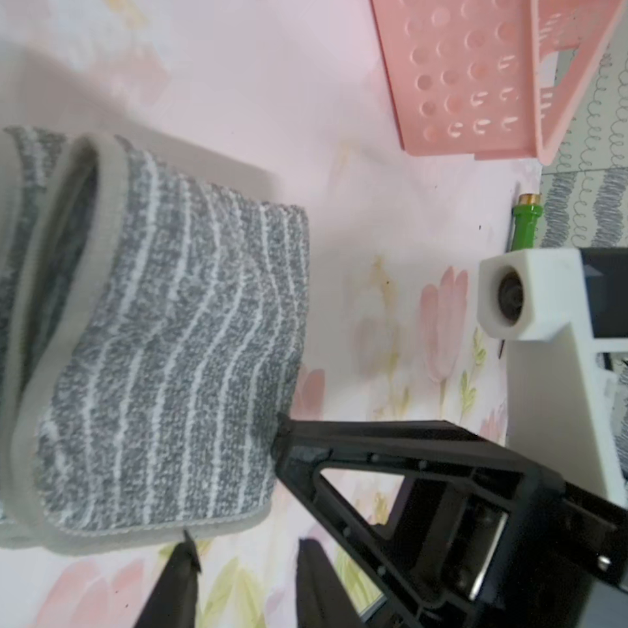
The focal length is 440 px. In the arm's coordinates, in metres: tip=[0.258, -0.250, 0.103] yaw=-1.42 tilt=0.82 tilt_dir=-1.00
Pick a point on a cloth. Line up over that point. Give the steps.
Cloth: at (132, 279)
Spot straight below the gripper: (118, 468)
Offset right in the image ≈ -0.001 m
Offset up in the image ≈ 0.056 m
Image right, in the arm's axes = (cos(yaw), sin(yaw)) = (cos(-1.42), sin(-1.42)) = (0.150, -0.989)
Image up, in the arm's axes = (-sin(yaw), cos(yaw)) = (0.989, 0.150)
Move = offset right * image right + offset up * image up = -0.001 * (0.150, -0.989) + 0.056 * (0.989, 0.150) = (0.055, 0.009) m
New position = tip + move = (0.258, -0.250) + (0.055, 0.009) = (0.313, -0.241) m
Length of the move = sqrt(0.055^2 + 0.009^2) = 0.056 m
Already lined up (within 0.02 m)? 0.056 >= 0.02, so no
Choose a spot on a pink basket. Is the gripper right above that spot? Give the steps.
Pink basket: at (479, 2)
Spot straight below the gripper: (118, 468)
Offset right in the image ≈ 0.192 m
Offset up in the image ≈ 0.174 m
Image right, in the arm's axes = (cos(yaw), sin(yaw)) = (cos(-1.42), sin(-1.42)) = (0.150, -0.989)
Image up, in the arm's axes = (-sin(yaw), cos(yaw)) = (0.989, 0.150)
Move = offset right * image right + offset up * image up = 0.192 * (0.150, -0.989) + 0.174 * (0.989, 0.150) = (0.201, -0.164) m
New position = tip + move = (0.258, -0.250) + (0.201, -0.164) = (0.459, -0.414) m
Length of the move = sqrt(0.201^2 + (-0.164)^2) = 0.259 m
Lined up (within 0.02 m)? 0.259 >= 0.02, so no
